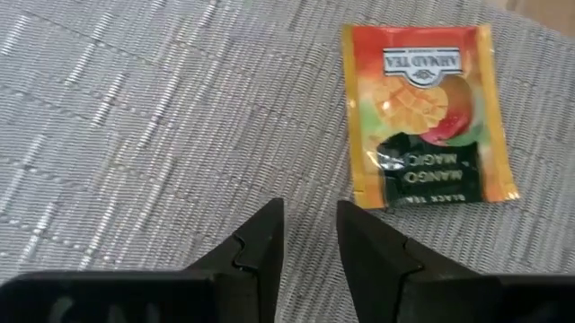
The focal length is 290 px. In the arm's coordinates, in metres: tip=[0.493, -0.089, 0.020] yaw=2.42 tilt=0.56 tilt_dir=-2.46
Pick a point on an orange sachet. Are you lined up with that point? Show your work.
Orange sachet: pixel (427, 117)
Going straight down, the gripper lands at: (314, 215)
Error right in the picture ≈ 0.046 m
Error up in the picture ≈ 0.040 m
Picture right, in the arm's axes = (cos(yaw), sin(yaw)) = (cos(2.42), sin(2.42)) = (-0.751, 0.661)
Picture up, in the arm's axes = (-sin(yaw), cos(yaw)) = (-0.661, -0.751)
Move = error right × picture right + error up × picture up = 0.046 × (-0.751, 0.661) + 0.040 × (-0.661, -0.751) = (-0.061, 0.000) m
Target = tip + move = (0.493, -0.089) + (-0.061, 0.000) = (0.432, -0.089) m
Distance to move = √((-0.061)² + 0.000²) = 0.061 m
Lined up (within 0.02 m)? 0.061 ≥ 0.02, so no
